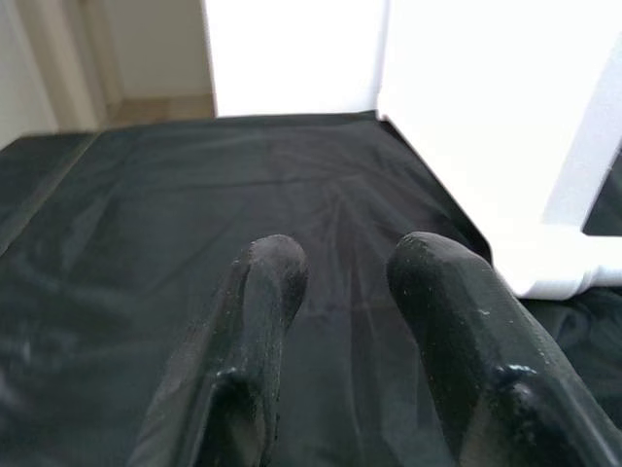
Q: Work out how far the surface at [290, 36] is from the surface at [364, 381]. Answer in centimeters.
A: 58.8 centimeters
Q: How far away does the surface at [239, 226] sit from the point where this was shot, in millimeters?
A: 352 millimeters
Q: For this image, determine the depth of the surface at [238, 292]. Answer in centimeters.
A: 7.0 centimeters
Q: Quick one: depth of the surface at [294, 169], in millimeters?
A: 453 millimeters
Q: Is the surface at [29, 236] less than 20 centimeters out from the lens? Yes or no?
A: no
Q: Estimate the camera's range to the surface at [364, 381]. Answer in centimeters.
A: 21.7 centimeters
